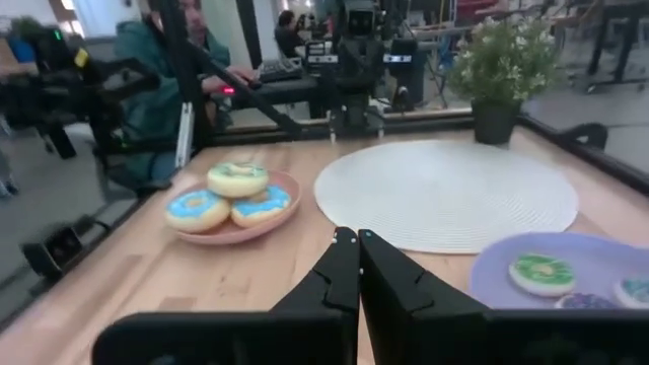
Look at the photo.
Operator: Is the breadth of the beige mini donut at (237,180) smaller than 10 centimeters? True or false?
Robot: True.
Operator: Tell me how far into the scene the purple mini donut at (578,300) sits, measured from the camera. No need to be exact. Tell me briefly.
Robot: Somewhere near 27 centimeters.
